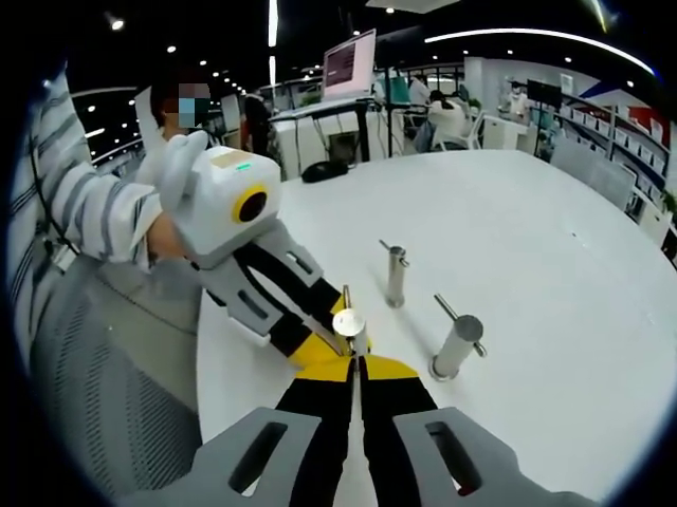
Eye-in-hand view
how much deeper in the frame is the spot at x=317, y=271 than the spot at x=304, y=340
1.5 in.
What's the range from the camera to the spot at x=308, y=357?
5.3 in.
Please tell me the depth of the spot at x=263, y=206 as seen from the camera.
5.2 in.
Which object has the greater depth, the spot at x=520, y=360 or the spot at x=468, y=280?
The spot at x=468, y=280.
